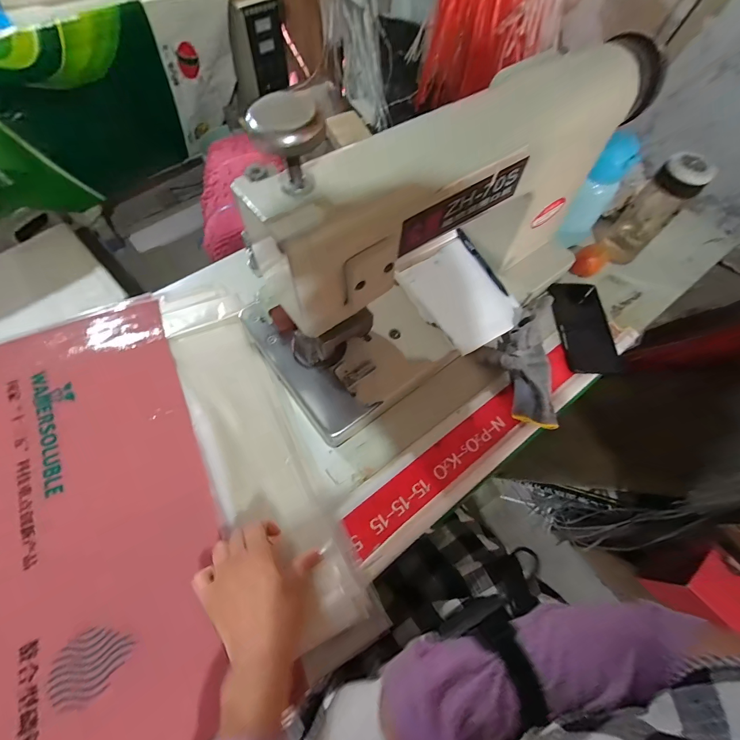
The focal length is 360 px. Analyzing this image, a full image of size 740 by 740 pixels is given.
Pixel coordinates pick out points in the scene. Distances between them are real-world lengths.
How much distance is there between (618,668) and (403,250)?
372mm

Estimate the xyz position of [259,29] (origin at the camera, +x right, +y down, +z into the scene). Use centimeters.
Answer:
(-37.0, -113.8, 118.9)

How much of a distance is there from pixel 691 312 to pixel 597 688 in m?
1.032

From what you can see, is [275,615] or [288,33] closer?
[275,615]

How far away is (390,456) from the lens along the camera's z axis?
487 millimetres

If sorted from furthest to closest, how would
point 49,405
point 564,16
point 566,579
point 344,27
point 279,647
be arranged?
point 344,27, point 566,579, point 564,16, point 49,405, point 279,647

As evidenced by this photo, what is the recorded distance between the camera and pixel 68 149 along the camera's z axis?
3.889 feet

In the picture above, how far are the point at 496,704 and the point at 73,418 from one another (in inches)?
21.26

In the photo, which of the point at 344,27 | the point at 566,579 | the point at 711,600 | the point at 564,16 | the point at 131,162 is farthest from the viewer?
the point at 131,162

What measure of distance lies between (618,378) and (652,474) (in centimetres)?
24.7

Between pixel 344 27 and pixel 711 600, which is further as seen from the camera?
pixel 344 27

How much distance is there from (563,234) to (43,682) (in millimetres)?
937

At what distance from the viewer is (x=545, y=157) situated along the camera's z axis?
546mm

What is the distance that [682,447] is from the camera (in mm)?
774

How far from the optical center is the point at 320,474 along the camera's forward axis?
1.540ft

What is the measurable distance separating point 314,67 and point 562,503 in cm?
188.9

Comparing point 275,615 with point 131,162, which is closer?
point 275,615

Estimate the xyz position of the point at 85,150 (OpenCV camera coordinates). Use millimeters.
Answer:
(-971, -749, 1215)

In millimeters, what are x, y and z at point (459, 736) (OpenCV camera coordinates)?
(63, 257, 249)

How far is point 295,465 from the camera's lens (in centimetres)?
46.8

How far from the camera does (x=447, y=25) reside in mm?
791

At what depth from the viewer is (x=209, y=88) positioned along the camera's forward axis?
1300mm

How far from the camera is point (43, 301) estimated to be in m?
1.132
